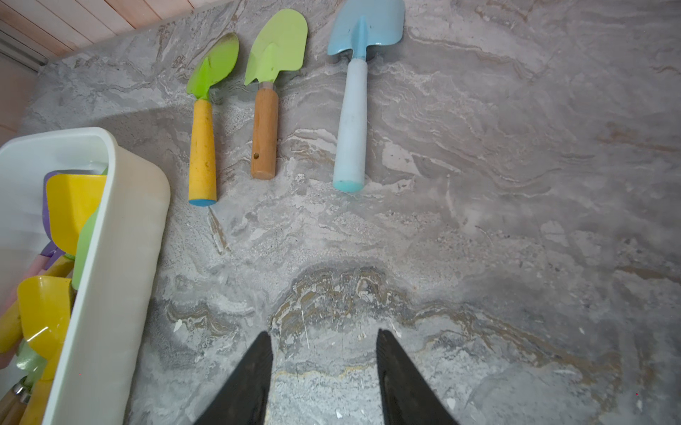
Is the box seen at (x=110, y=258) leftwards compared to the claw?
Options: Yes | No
Yes
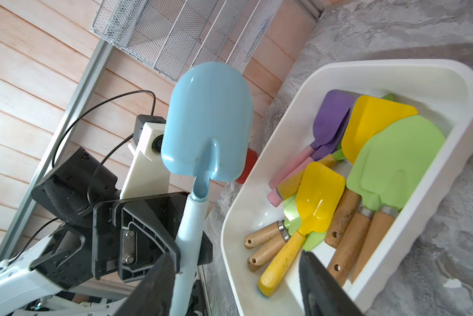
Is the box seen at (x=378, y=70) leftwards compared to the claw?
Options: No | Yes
No
